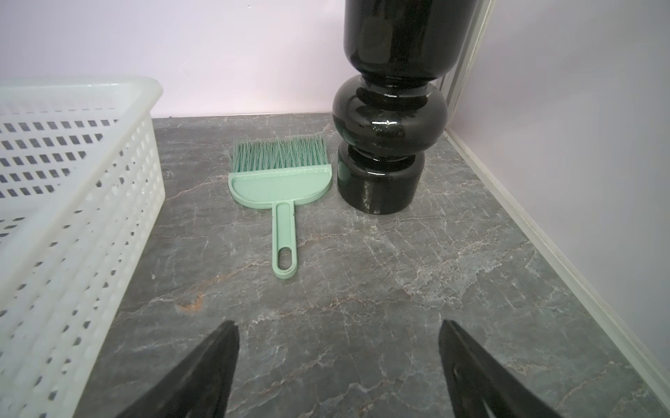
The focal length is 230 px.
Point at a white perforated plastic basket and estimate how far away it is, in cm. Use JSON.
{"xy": [82, 192], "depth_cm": 11.7}
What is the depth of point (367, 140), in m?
0.20
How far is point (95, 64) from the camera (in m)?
0.35
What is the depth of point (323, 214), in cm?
24.8
